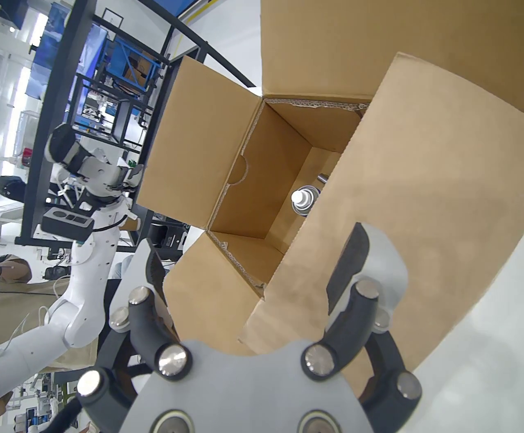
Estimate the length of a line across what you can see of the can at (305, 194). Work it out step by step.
Real span ≈ 4.2 cm
Edges: (295, 212), (311, 185)
Apparent span = √((311 − 295)² + (212 − 185)²) = 31 px
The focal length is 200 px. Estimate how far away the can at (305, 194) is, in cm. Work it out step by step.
Distance = focal length × real span / apparent span = 200 × 4.2 / 31 = 27.1 cm
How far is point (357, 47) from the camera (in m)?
0.164
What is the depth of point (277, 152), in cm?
35.0
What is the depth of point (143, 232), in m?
0.745
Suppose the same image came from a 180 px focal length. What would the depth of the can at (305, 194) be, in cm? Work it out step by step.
Distance = focal length × real span / apparent span = 180 × 4.2 / 31 = 24.4 cm
